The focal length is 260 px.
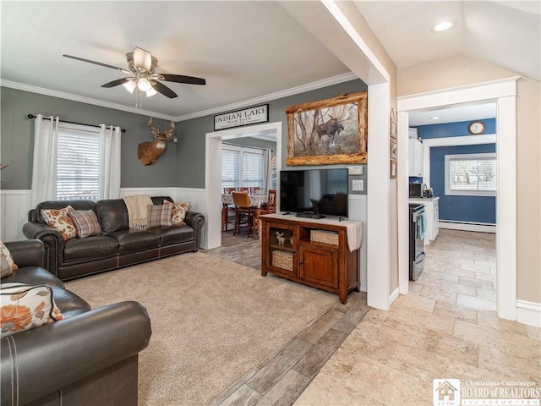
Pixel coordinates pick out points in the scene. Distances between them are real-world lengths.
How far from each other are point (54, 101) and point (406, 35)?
15.8 ft

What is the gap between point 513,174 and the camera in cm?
235

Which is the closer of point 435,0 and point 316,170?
point 435,0

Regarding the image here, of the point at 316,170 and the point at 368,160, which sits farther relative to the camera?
the point at 316,170

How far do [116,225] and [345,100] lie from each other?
372cm

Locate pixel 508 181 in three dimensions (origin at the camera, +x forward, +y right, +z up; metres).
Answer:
(2.37, 2.14, 0.19)

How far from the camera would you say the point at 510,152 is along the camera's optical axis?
7.72ft

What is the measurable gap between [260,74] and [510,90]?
2501mm

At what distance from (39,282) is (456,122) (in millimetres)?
7853

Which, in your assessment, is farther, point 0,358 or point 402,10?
point 402,10

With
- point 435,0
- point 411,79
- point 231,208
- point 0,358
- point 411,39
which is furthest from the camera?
point 231,208

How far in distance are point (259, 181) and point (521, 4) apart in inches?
267

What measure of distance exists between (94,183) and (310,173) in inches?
146

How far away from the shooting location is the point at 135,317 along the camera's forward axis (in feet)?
3.68

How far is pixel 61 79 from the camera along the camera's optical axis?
3.53 metres

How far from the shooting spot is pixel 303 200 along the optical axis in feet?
11.0

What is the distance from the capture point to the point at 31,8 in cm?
209

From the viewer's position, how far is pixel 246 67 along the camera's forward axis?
3.06 m

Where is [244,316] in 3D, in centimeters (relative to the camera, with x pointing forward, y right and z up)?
(245, -24, -105)

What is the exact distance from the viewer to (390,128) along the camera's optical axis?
105 inches

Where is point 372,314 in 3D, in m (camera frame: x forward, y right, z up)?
(2.53, 0.98, -1.06)

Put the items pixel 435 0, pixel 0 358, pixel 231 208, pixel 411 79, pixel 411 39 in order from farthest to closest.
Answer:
pixel 231 208 > pixel 411 79 > pixel 411 39 > pixel 435 0 > pixel 0 358

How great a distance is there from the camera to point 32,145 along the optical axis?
386 cm
